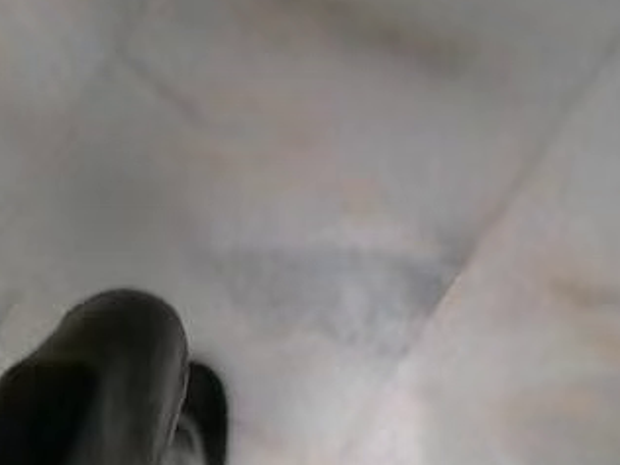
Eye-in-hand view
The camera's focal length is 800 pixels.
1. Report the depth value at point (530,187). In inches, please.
25
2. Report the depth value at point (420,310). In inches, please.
25
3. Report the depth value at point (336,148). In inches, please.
25
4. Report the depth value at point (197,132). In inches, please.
25
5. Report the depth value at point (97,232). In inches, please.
25
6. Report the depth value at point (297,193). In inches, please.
25
